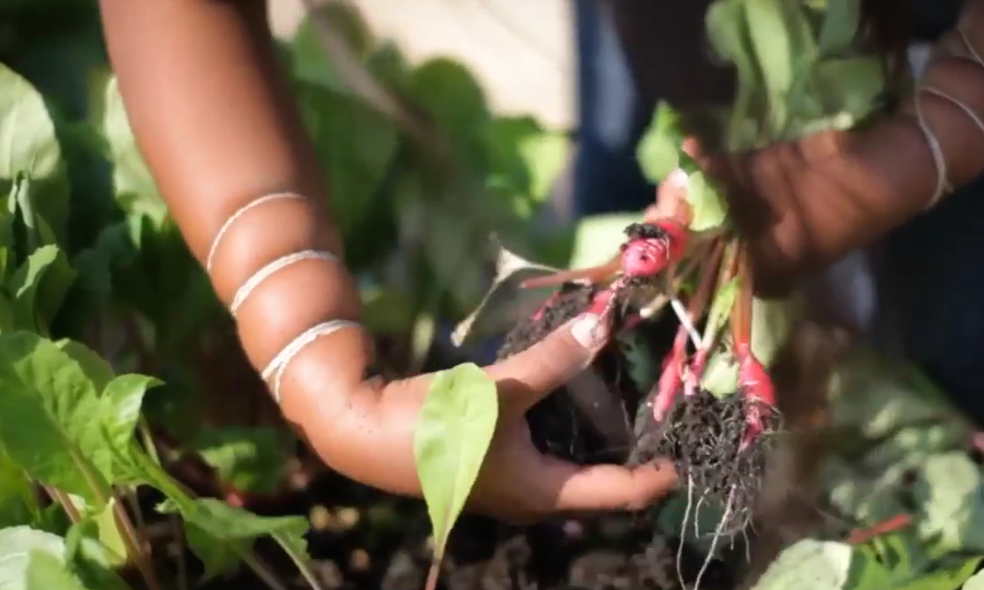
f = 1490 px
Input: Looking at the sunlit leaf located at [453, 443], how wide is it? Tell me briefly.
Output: The physical width of the sunlit leaf located at [453, 443] comes out to 3.0 centimetres.
